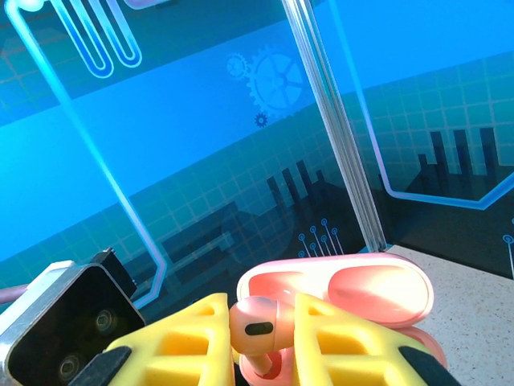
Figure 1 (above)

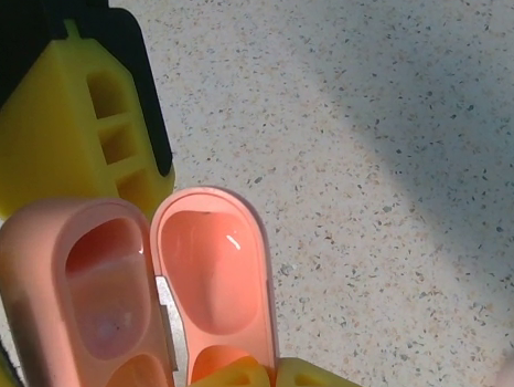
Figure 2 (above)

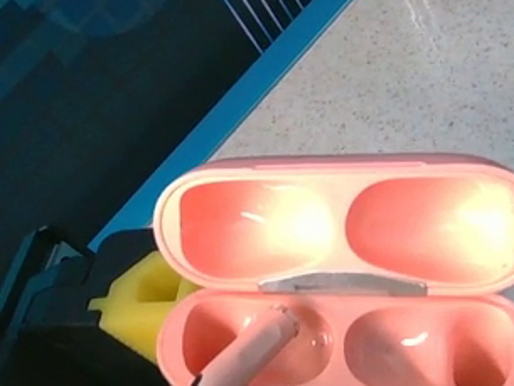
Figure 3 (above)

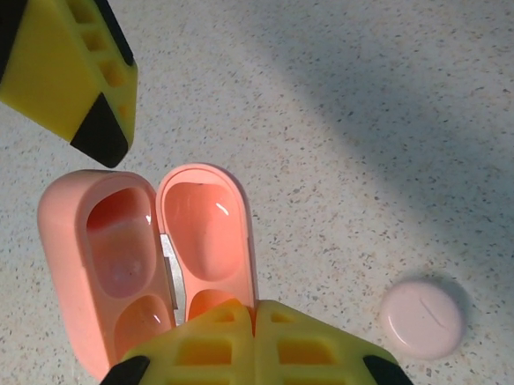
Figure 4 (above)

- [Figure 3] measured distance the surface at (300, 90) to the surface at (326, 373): 23 in
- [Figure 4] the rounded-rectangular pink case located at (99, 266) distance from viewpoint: 3 in
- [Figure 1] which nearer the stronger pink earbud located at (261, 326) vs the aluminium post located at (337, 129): the stronger pink earbud
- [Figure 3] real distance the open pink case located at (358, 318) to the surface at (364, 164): 1 in
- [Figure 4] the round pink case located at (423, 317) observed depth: 9 in
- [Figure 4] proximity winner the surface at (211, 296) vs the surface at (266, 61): the surface at (211, 296)
